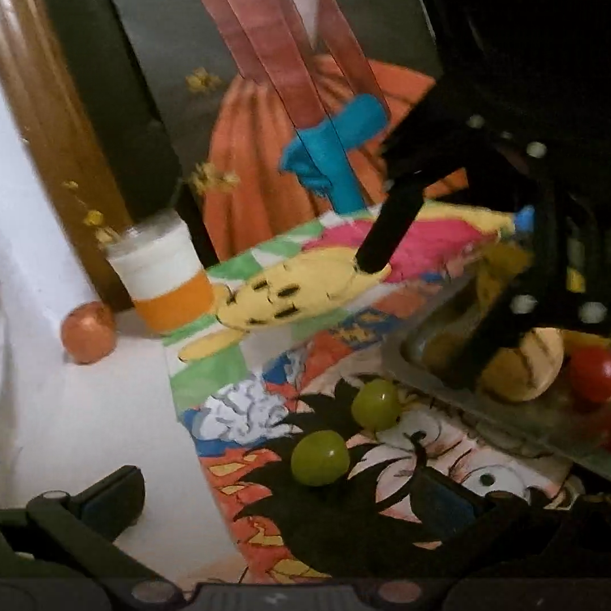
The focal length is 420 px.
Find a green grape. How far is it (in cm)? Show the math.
Position in the image: (321, 460)
Edge pixels: (290, 465), (348, 451)
Size in the image = sqrt((348 - 290)^2 + (465 - 451)^2) = 60 px
Physical size: about 2.7 cm
Distance from the camera = focal length * physical size / size in the image = 420 * 2.7 / 60 = 18.9 cm
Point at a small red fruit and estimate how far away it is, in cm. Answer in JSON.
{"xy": [595, 372], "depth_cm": 15.7}
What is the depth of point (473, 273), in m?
0.27
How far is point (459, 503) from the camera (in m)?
0.10
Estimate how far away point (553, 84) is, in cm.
10.9
